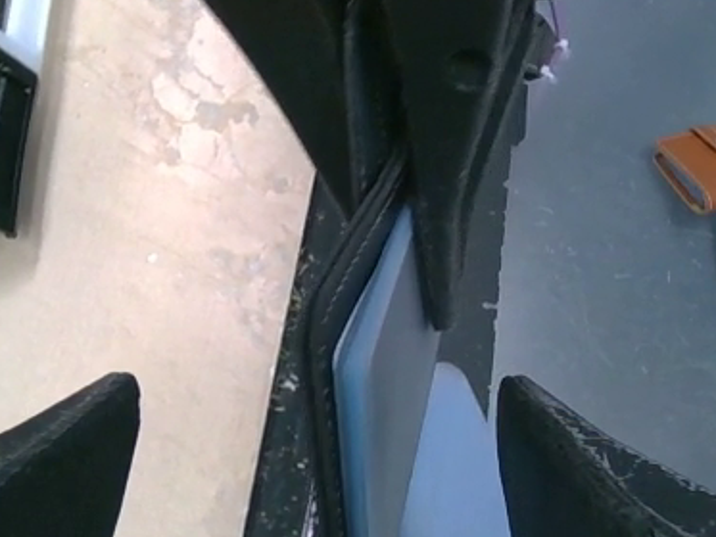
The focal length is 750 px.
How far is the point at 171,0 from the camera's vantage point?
23.17 inches

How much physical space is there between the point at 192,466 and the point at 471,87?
39.0cm

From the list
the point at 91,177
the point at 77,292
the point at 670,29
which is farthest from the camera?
the point at 670,29

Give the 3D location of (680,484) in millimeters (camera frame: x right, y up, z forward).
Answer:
(40, -27, 93)

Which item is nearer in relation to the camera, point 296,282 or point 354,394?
point 354,394

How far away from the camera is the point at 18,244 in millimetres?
487

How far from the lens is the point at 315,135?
0.14 metres

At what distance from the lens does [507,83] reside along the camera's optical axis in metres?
0.18

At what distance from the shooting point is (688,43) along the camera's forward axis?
71.0 cm

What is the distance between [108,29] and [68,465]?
1.704 ft

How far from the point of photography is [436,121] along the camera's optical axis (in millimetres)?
134

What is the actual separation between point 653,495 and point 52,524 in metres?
0.08

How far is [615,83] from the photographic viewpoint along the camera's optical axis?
0.67m

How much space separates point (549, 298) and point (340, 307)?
476 millimetres

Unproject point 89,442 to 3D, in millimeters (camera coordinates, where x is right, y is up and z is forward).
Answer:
(-44, -28, 121)

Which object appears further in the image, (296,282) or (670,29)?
(670,29)

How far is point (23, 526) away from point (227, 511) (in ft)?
1.25

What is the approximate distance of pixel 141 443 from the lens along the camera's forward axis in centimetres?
46.1

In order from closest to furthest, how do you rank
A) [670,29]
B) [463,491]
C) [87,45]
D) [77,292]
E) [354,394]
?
[354,394] < [463,491] < [77,292] < [87,45] < [670,29]

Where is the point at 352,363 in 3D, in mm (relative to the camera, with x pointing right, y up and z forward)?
(-1, -14, 111)

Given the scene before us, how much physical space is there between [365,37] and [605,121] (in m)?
0.57

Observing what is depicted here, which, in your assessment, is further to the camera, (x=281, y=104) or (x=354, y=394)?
(x=281, y=104)

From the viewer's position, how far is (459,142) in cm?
13.7
